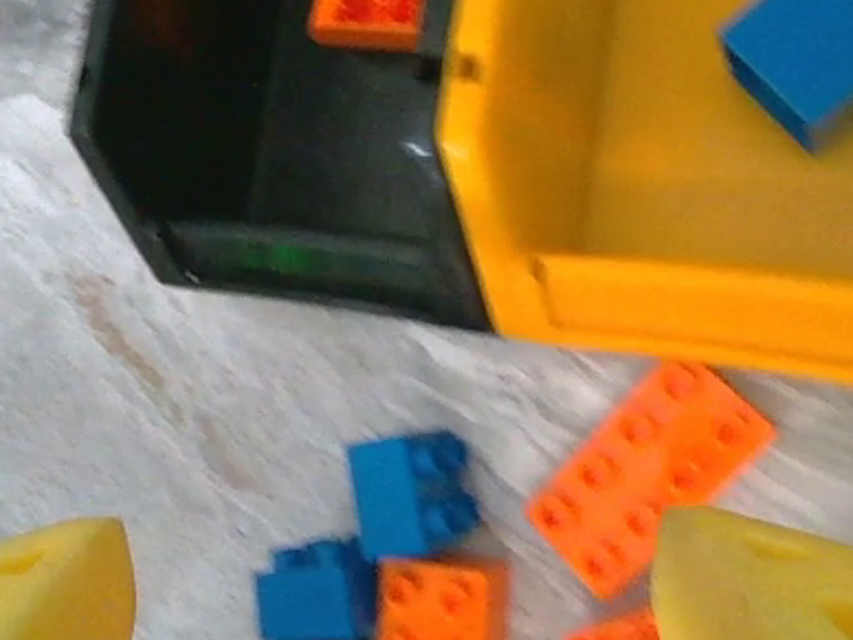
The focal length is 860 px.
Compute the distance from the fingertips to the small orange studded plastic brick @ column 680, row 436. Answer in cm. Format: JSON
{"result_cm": 14.6}

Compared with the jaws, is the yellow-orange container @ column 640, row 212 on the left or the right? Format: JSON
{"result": "right"}

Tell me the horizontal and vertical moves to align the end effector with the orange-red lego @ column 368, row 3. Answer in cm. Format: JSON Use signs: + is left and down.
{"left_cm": 0.5, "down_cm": -1.9}

